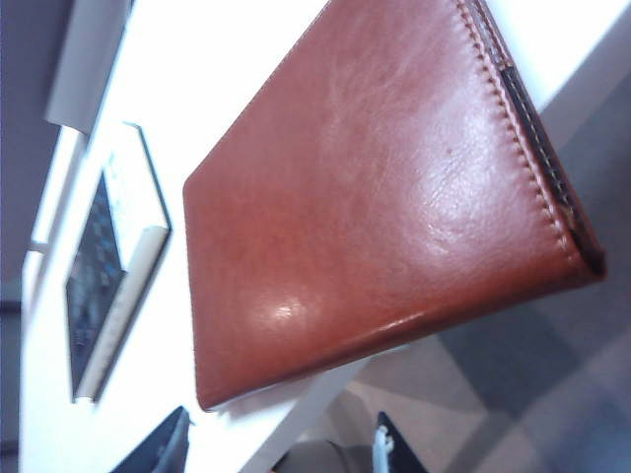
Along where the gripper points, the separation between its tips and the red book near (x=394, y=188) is 7.8cm.
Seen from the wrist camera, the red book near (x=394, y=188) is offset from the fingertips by 3.3cm to the right.
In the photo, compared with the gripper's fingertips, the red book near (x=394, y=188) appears higher.
